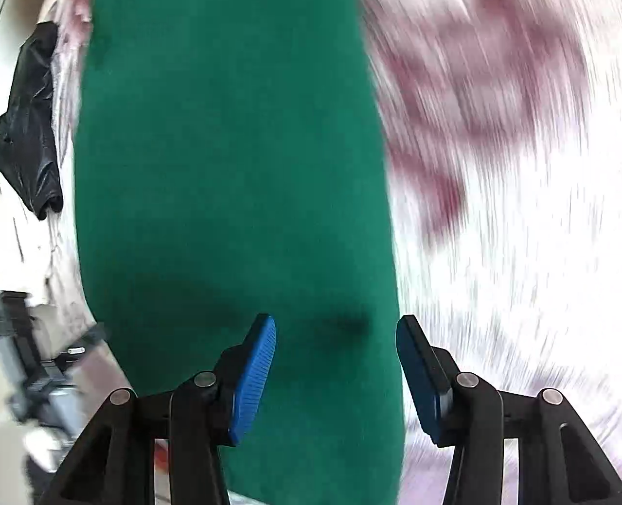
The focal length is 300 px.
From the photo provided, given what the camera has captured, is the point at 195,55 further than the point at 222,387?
Yes

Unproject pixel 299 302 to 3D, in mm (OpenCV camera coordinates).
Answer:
(-6, 23, 137)

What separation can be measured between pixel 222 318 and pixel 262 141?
9.2 cm

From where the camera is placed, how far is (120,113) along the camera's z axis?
138 millimetres

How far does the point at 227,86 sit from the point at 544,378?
217 mm

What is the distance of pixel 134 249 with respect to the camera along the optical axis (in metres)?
0.159

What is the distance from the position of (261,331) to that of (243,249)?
0.156 ft

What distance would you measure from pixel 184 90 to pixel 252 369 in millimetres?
130

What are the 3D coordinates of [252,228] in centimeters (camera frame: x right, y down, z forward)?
(-2.6, -1.1, 13.4)

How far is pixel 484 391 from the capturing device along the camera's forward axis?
0.205ft

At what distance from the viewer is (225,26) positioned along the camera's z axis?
0.351 feet

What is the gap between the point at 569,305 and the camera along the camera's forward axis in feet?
0.328

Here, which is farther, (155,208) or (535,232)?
(155,208)

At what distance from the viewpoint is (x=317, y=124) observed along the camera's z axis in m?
0.113

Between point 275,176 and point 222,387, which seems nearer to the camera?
point 222,387

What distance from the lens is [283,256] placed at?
0.437ft

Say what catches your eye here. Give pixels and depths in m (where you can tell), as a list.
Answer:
- green garment [230,168]: 0.128 m
- black garment [29,119]

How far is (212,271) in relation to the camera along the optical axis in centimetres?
14.7
